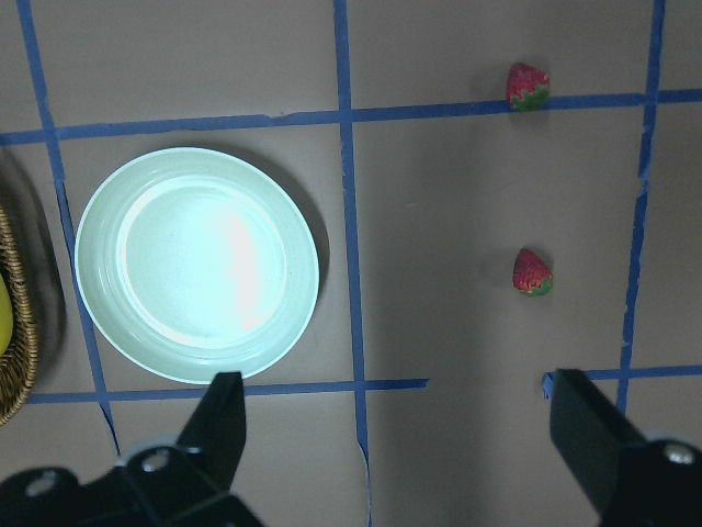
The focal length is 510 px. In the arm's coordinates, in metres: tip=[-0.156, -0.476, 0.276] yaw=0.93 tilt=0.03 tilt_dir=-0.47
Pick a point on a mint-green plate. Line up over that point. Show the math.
Mint-green plate: pixel (199, 266)
Going straight down, the gripper lands at: (379, 229)
Offset right in the image ≈ -0.153 m
Offset up in the image ≈ -0.028 m
Image right, in the arm's axes = (cos(yaw), sin(yaw)) = (cos(0.93), sin(0.93)) = (0.598, 0.802)
Image up, in the arm's axes = (-sin(yaw), cos(yaw)) = (-0.802, 0.598)
Move = offset right * image right + offset up * image up = -0.153 * (0.598, 0.802) + (-0.028) * (-0.802, 0.598) = (-0.069, -0.139) m
New position = tip + move = (-0.156, -0.476) + (-0.069, -0.139) = (-0.225, -0.615) m
Distance to move = sqrt((-0.069)^2 + (-0.139)^2) = 0.155 m
Lined up before moving (within 0.02 m)? 0.155 >= 0.02, so no
